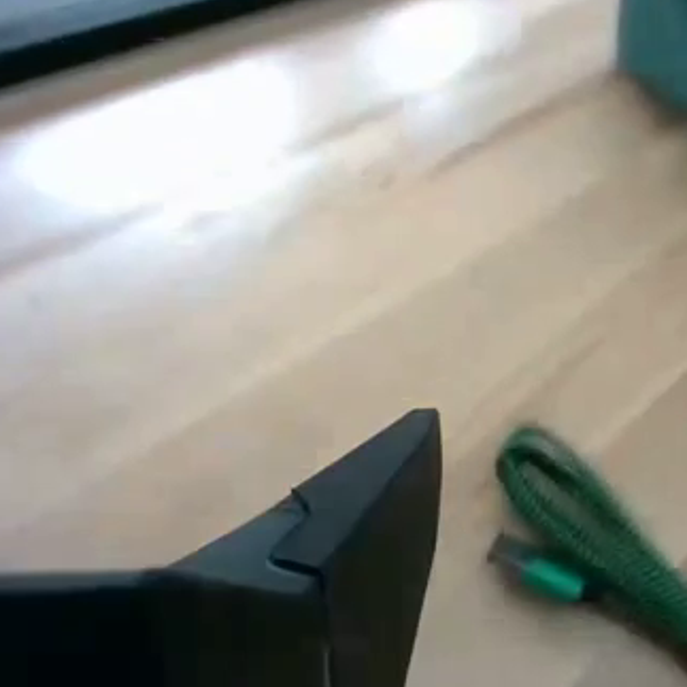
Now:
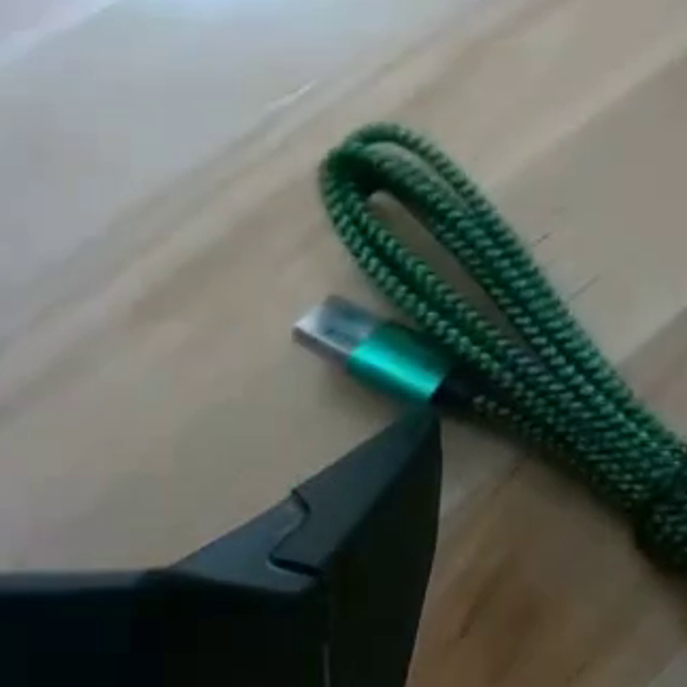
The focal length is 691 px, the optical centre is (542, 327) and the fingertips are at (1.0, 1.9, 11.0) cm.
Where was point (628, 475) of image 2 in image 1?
out of view
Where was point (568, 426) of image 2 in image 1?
[658, 608]
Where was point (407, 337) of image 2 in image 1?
[558, 555]
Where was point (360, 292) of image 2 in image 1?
[519, 527]
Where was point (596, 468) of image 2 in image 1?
[678, 634]
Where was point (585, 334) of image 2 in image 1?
[658, 546]
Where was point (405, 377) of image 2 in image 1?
[560, 584]
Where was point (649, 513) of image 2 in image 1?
out of view
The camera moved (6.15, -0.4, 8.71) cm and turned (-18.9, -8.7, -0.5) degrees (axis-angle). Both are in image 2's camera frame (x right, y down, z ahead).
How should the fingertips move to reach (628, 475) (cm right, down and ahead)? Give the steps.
Same point in image 1: out of view, so can't triangulate
Depth ≈ 12.1 cm
Right of the camera = (x - centre x) × depth / focal length = (628 - 542) × 12.1 / 691 = 1.5 cm
Down from the camera = (y - centre y) × depth / focal length = (475 - 327) × 12.1 / 691 = 2.6 cm
Offset = (right, down, depth) - fingertips = (1.5, 2.6, 12.1) - (1.0, 1.9, 11.0) = (0.5, 0.7, 1.1) cm
Would closing now pinch that exact spot? maybe
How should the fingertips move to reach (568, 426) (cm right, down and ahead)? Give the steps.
Same point in image 1: (658, 608)
Lens distortion: small
With the camera's turn undone = (658, 608) rotated by (18.9, 8.7, 0.5) degrees = (756, 372)
Parallax in x = 756 - 568 = 188 px
Pixels from centre = 756 - 542 = 214 px
Depth = (focal length × move right - pixels from centre × move ahead) / parallax = (691 × 6.15 - 214 × 8.71) / 188 = (4249.65 - 1863.94) / 188 = 2385.71 / 188 = 12.7 cm
Right of the camera = (x - centre x) × depth / focal length = (568 - 542) × 12.7 / 691 = 0.5 cm
Down from the camera = (y - centre y) × depth / focal length = (426 - 327) × 12.7 / 691 = 1.8 cm
Offset = (right, down, depth) - fingertips = (0.5, 1.8, 12.7) - (1.0, 1.9, 11.0) = (-0.5, -0.1, 1.7) cm
Would closing now pinch that exact spot? no
